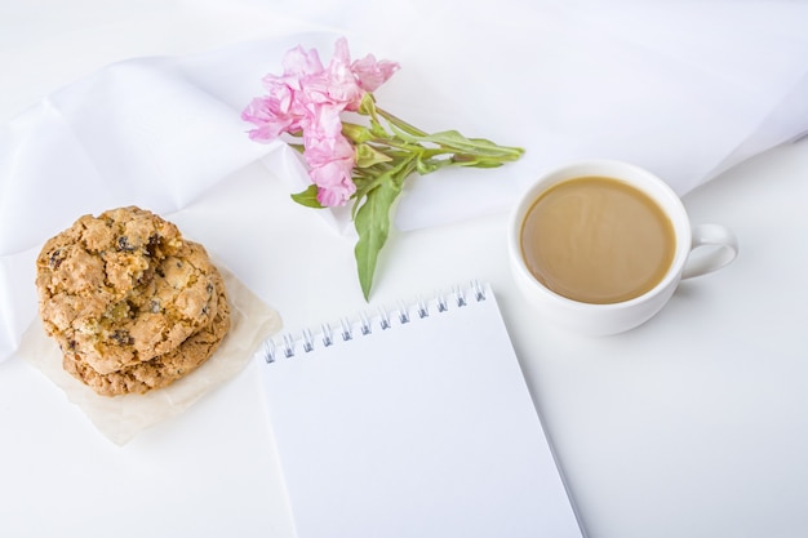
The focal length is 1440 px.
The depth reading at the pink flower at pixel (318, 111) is 770 millimeters.
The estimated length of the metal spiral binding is 123 millimeters.
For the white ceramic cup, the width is 85 millimeters.
